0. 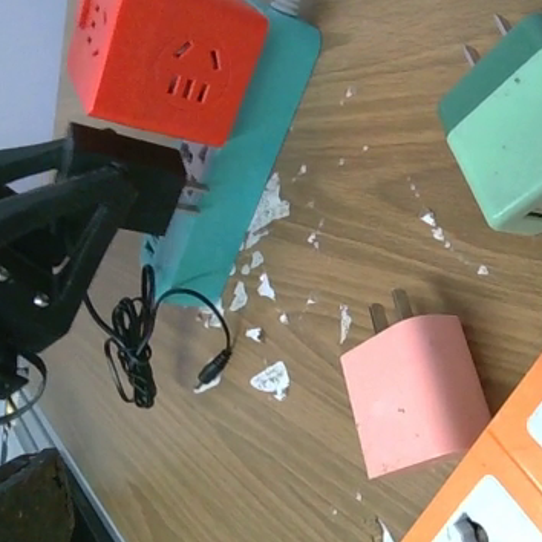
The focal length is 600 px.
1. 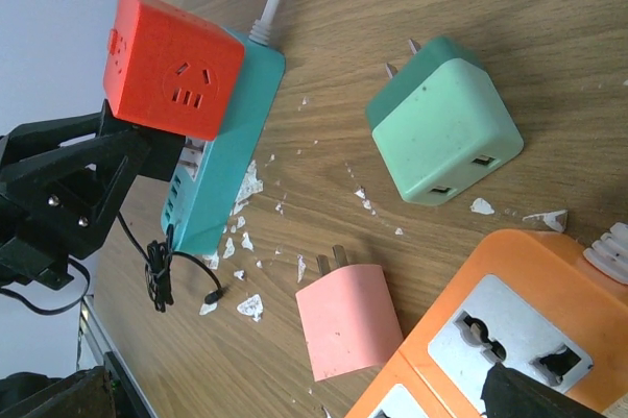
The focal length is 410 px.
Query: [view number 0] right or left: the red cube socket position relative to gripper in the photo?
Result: Left
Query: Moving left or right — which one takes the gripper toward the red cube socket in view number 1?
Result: Left
